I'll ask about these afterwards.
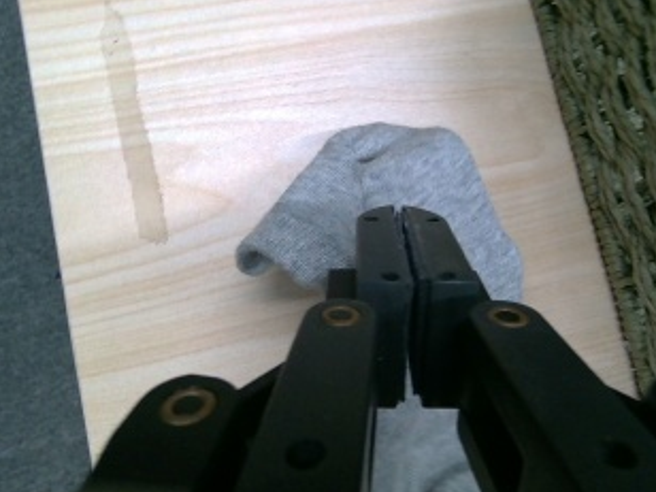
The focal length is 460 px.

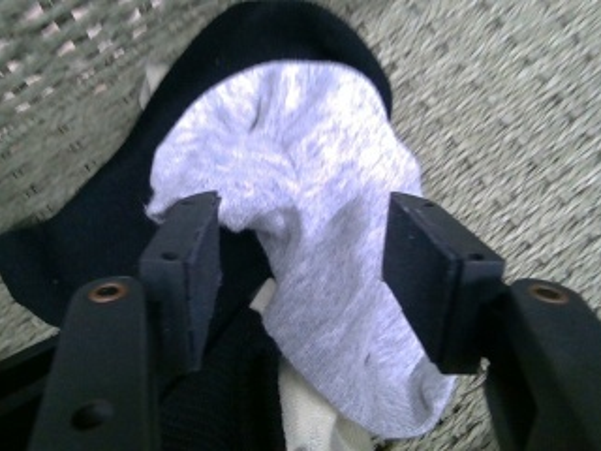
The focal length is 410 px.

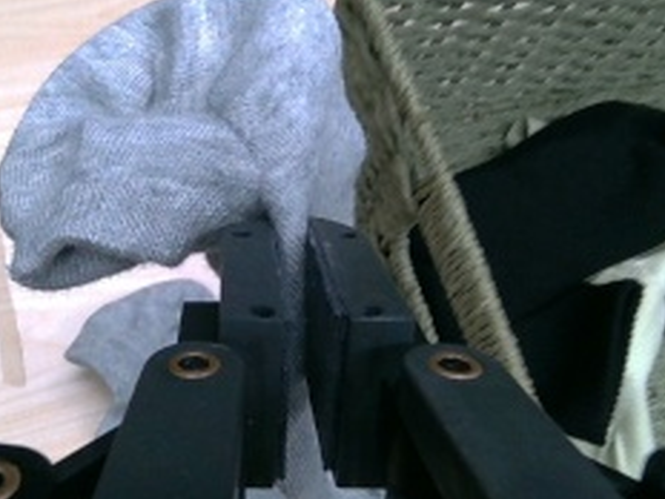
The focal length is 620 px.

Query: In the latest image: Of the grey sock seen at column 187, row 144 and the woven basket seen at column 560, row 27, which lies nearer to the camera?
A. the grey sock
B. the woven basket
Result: A
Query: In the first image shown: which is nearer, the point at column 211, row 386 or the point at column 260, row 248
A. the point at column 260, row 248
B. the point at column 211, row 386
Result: B
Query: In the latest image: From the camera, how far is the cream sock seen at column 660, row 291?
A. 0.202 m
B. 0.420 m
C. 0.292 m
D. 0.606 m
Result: C
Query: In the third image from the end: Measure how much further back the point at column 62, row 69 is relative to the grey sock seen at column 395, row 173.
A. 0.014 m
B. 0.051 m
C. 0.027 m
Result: C
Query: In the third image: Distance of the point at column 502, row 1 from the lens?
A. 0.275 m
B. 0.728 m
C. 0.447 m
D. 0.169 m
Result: A
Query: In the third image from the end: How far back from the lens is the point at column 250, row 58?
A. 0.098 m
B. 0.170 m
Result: B
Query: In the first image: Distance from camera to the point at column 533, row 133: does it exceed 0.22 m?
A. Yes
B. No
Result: B
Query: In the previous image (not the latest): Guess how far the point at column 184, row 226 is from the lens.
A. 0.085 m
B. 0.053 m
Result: A
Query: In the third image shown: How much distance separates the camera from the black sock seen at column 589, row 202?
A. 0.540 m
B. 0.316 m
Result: B
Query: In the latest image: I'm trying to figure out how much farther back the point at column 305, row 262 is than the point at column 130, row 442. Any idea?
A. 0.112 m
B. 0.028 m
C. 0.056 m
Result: C
